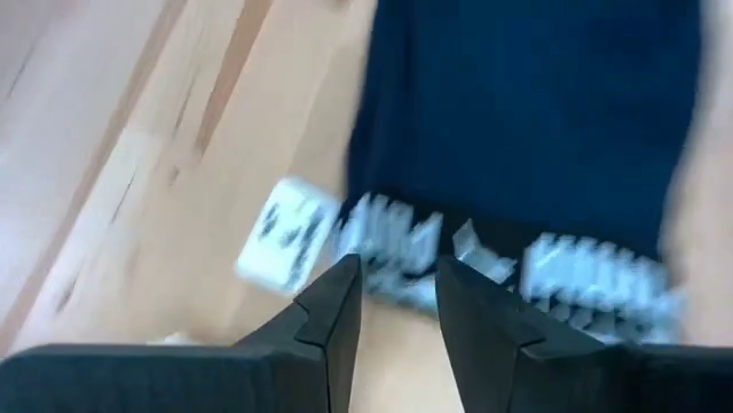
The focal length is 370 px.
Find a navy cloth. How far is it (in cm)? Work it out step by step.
Position in the image: (528, 96)
Opposite edges: (366, 72), (686, 130)
Span in pixels = √((686 - 366)² + (130 - 72)²) = 325 px
True span ≈ 20.5 cm
Distance = focal length · true span / span in pixels = 370 · 20.5 / 325 = 23.3 cm
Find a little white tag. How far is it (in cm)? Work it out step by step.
Position in the image: (291, 230)
Opposite edges: (264, 286), (312, 186)
Span in pixels = √((312 - 264)² + (286 - 186)²) = 111 px
True span ≈ 5.7 cm
Distance = focal length · true span / span in pixels = 370 · 5.7 / 111 = 19.0 cm
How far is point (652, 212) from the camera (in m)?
0.219
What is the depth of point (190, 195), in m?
0.191
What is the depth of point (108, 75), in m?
0.198
